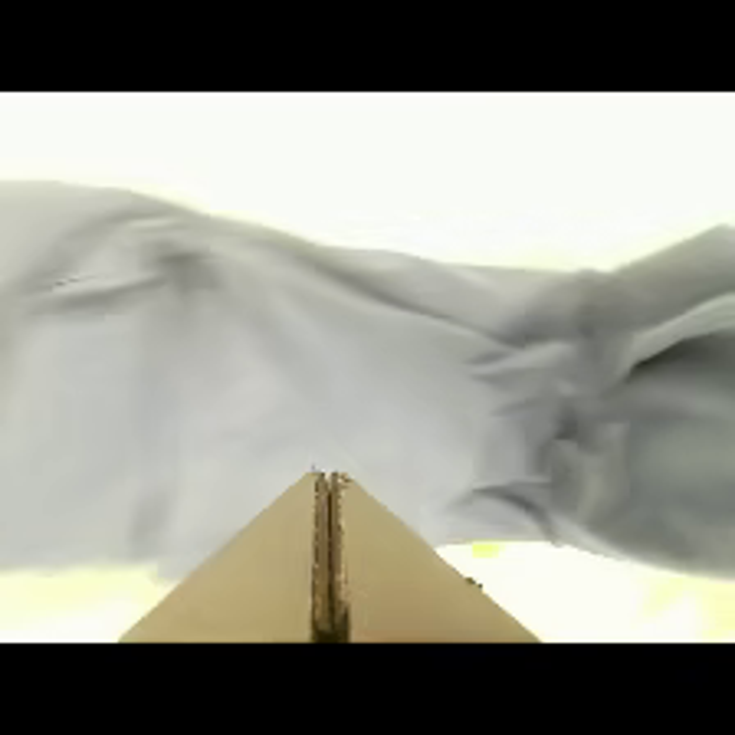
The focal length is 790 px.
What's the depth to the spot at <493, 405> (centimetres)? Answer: 45.7 centimetres
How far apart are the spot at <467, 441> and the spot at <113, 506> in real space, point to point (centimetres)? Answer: 19.9 centimetres
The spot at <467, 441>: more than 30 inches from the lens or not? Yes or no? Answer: No
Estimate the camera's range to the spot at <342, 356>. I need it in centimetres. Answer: 40.9 centimetres
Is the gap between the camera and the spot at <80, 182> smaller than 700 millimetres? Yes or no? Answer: Yes
